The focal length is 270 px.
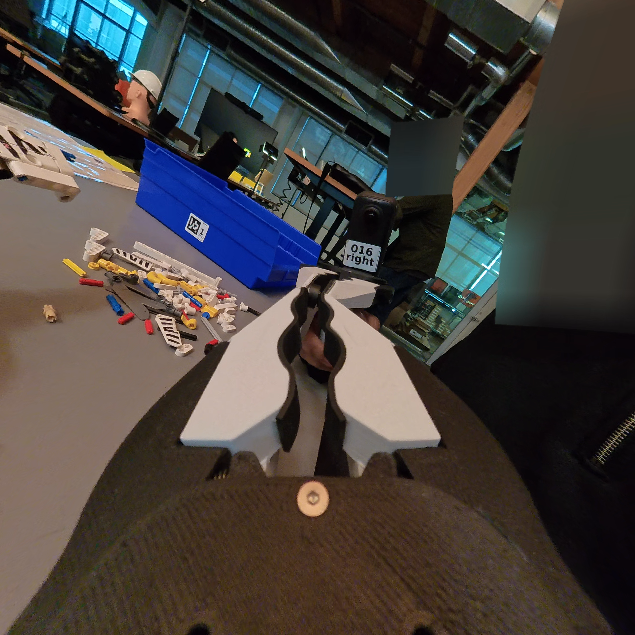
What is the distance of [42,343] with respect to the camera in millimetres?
156

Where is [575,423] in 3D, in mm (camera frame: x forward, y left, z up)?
(184, -178, -73)

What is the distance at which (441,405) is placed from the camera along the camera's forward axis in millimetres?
73

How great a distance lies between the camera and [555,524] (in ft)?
0.551

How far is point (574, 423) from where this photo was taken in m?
0.184

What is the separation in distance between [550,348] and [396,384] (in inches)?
8.92

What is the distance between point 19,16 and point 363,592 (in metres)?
0.562

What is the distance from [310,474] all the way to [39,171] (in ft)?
0.791

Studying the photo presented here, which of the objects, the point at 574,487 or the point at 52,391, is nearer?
the point at 52,391

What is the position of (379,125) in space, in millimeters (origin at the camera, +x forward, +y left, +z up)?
(4710, -1090, 3394)

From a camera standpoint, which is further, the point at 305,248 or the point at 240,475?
the point at 305,248

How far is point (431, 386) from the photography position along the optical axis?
0.257 feet

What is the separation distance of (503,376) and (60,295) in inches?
14.52

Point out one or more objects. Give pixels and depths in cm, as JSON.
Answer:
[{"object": "blue bin", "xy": [220, 223], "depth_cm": 40.8}, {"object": "grey table", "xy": [86, 395], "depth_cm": 14.6}]

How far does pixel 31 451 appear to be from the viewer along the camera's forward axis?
114 millimetres

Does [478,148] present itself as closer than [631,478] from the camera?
No

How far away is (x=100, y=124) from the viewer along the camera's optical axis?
6.287 feet

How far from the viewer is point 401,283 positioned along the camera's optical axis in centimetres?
180.7
